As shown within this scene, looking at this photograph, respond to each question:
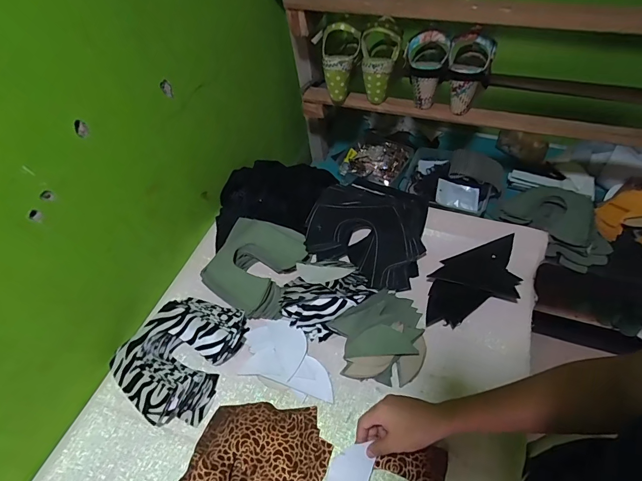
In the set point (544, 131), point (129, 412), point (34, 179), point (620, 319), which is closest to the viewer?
point (34, 179)

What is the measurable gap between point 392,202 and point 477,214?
0.758 ft

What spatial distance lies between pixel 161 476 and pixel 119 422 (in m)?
0.102

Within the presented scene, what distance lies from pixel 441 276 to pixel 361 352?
0.190 meters

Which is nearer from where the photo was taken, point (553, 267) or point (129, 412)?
point (129, 412)

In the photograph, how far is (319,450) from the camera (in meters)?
0.496

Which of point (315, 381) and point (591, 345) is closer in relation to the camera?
point (315, 381)

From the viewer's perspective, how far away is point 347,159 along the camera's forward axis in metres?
0.956

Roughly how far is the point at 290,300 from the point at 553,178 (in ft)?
2.332

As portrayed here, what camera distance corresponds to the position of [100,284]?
55.9cm

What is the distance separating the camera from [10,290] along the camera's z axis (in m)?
0.441

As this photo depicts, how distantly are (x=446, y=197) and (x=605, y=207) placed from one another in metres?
0.361

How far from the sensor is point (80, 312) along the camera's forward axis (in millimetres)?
547

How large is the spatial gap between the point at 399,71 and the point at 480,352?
0.675m

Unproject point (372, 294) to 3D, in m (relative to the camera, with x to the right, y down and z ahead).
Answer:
(0.087, 0.090, 0.611)

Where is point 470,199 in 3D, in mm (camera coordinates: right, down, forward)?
(345, -94, 829)

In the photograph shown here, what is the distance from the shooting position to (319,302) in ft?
1.941

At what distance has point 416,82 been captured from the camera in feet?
2.299

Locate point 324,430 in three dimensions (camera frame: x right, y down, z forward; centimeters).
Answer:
(0.7, 26.6, 51.8)

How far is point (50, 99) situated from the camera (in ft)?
1.430

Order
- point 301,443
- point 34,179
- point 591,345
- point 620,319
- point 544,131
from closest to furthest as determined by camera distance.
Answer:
point 34,179 → point 301,443 → point 544,131 → point 620,319 → point 591,345

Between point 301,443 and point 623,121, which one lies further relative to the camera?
point 623,121

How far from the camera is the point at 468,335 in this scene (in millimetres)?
571
